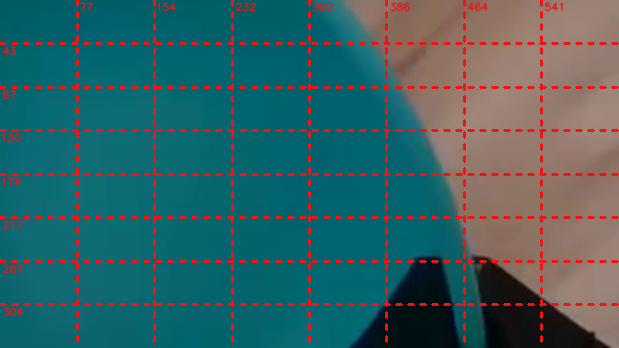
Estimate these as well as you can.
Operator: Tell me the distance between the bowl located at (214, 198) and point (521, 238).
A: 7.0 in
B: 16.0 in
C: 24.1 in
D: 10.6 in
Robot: A
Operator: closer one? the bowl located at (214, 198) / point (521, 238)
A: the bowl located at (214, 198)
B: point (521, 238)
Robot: A
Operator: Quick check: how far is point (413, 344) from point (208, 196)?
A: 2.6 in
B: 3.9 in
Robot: A
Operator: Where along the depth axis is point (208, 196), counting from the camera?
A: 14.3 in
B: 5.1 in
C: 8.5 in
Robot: B
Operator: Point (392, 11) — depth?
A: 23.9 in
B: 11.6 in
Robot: B
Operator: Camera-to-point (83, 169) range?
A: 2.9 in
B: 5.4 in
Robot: B
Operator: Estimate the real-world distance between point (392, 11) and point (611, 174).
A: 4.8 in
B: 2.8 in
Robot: A
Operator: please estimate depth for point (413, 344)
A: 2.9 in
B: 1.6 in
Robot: A
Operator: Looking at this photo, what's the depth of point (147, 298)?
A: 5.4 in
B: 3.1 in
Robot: A
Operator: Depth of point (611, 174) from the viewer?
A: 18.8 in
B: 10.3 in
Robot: B
